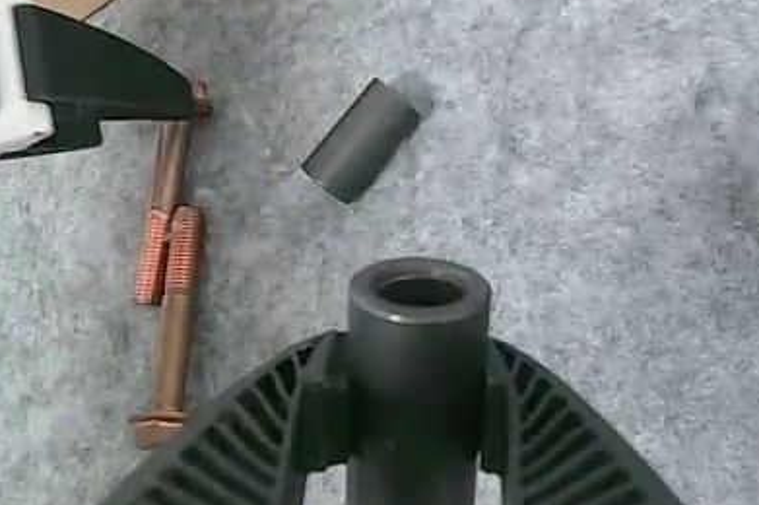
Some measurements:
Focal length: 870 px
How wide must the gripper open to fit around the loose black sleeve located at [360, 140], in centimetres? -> 1.8cm
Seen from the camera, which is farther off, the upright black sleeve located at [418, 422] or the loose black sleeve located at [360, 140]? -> the loose black sleeve
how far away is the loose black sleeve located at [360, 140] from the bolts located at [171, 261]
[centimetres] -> 7.2cm
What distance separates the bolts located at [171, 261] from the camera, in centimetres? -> 26.8cm
